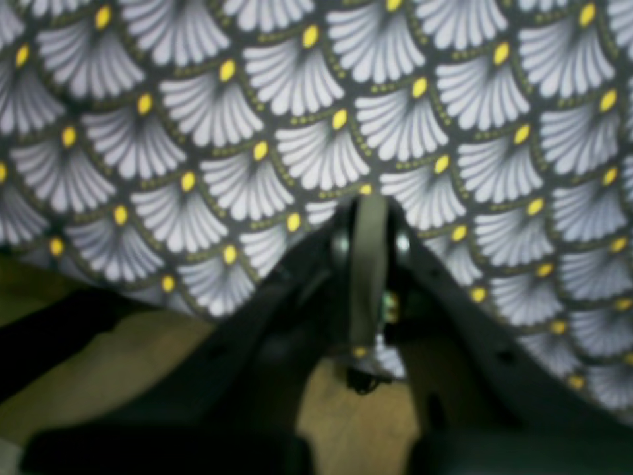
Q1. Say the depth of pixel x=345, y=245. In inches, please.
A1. 4.0 in

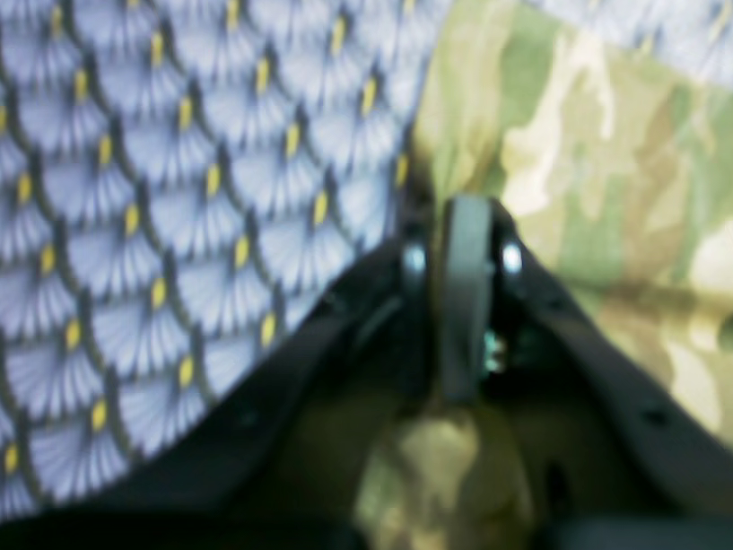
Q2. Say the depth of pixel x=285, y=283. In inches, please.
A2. 6.2 in

